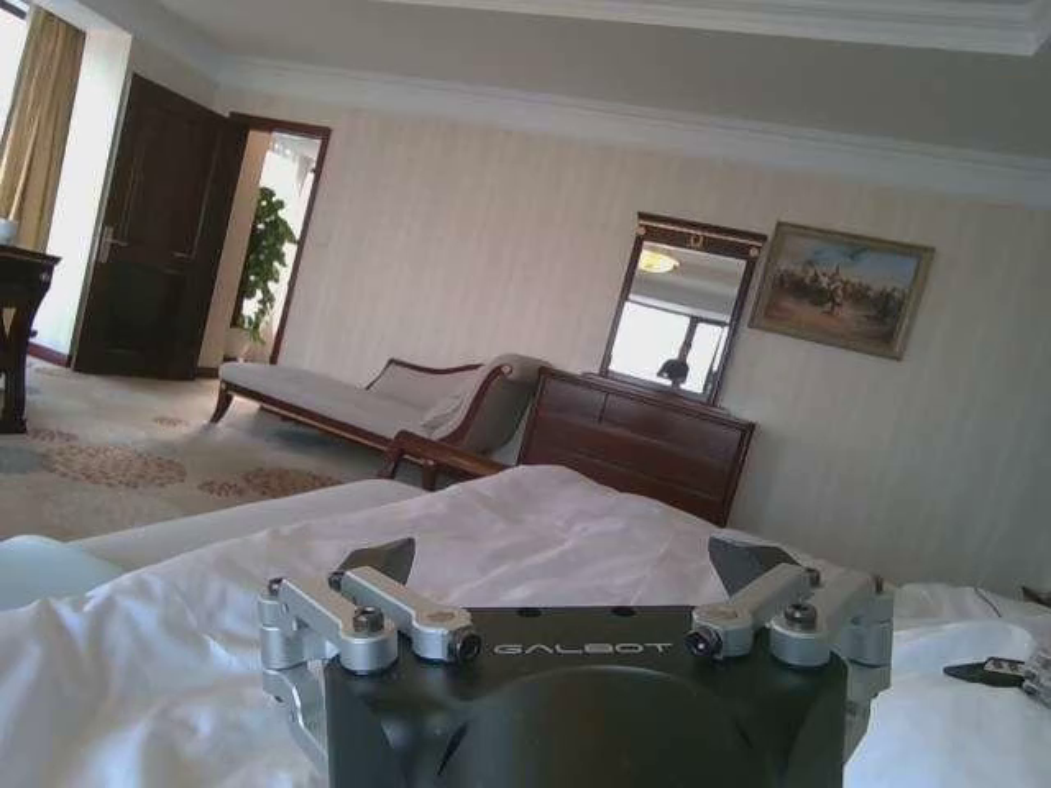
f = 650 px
The dark dresser located at column 674, row 450 sits 3.26m from the camera.
The framed painting is roughly 0.78m across.
The framed painting lies at roughly 3.44m from the camera.
The framed painting located at column 833, row 288 and the dark dresser located at column 674, row 450 are 1.25m apart.
